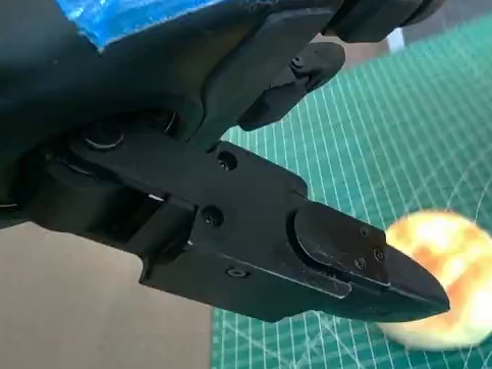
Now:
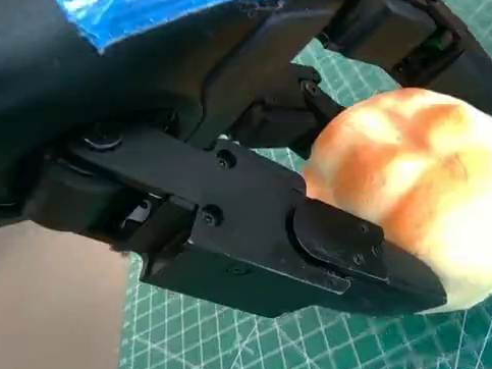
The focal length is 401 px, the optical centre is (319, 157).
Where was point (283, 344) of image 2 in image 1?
[340, 350]
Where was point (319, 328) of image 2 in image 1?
[367, 344]
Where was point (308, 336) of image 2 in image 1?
[359, 348]
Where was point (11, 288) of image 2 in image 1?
[110, 264]
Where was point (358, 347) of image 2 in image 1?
[394, 361]
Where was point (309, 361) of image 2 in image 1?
[358, 365]
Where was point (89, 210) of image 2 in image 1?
on the gripper
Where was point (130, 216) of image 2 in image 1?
on the gripper
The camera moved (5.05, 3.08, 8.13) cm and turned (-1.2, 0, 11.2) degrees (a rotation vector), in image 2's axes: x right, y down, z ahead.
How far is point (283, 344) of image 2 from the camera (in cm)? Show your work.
Same point in image 1: (340, 350)
Lens distortion: small
Without the rotation = (340, 350) rotated by (1.2, 0, -11.2) degrees = (376, 332)
Disparity in x = 376 − 283 = 93 px
Pixels from centre = 376 − 319 = 57 px
Depth = (focal length × move right − pixels from centre × move ahead) ÷ disparity = (401 × 5.05 − 57 × 8.13) ÷ 93 = (2025.05 − 463.41) ÷ 93 = 1561.64 ÷ 93 = 16.8 cm
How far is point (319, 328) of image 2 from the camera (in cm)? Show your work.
Same point in image 1: (367, 344)
Lens distortion: small
Without the rotation = (367, 344) rotated by (1.2, 0, -11.2) degrees = (401, 321)
Disparity in x = 401 − 319 = 82 px
Pixels from centre = 401 − 319 = 82 px
Depth = (focal length × move right − pixels from centre × move ahead) ÷ disparity = (401 × 5.05 − 82 × 8.13) ÷ 82 = (2025.05 − 666.66) ÷ 82 = 1358.39 ÷ 82 = 16.6 cm
